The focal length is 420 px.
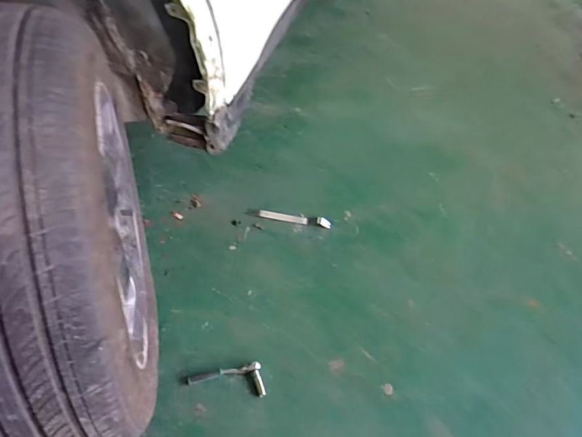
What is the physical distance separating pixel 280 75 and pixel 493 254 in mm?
944

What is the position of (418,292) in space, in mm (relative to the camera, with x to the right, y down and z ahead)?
(307, 178, 1007)

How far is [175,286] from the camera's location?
1.001 metres

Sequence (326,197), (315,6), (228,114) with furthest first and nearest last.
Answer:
(315,6) > (326,197) > (228,114)

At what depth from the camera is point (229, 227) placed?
1122 millimetres

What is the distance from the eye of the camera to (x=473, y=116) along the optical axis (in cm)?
135.4

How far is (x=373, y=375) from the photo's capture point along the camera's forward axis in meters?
0.878

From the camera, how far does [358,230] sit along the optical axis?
44.83 inches

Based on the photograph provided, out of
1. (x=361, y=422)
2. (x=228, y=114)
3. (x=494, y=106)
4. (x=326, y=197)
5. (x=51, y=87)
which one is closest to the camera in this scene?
(x=51, y=87)

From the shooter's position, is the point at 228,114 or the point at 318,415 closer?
the point at 318,415

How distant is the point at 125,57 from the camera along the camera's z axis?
80.4 centimetres

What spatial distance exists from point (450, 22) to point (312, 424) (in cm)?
191.0

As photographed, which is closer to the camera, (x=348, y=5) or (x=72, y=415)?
(x=72, y=415)

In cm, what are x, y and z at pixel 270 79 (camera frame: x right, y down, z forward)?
(-7.5, -50.9, 153.8)

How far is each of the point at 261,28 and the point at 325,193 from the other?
1.535 feet

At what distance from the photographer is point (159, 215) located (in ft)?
3.741

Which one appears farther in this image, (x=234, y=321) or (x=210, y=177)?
(x=210, y=177)

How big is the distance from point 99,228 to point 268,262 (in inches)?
25.59

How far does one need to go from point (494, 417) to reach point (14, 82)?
966 millimetres

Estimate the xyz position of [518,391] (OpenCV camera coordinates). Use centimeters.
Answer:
(48.5, 36.9, 89.7)

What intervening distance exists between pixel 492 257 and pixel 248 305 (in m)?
0.673

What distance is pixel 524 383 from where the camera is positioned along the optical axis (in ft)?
2.936

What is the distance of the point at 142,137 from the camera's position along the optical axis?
1.323m
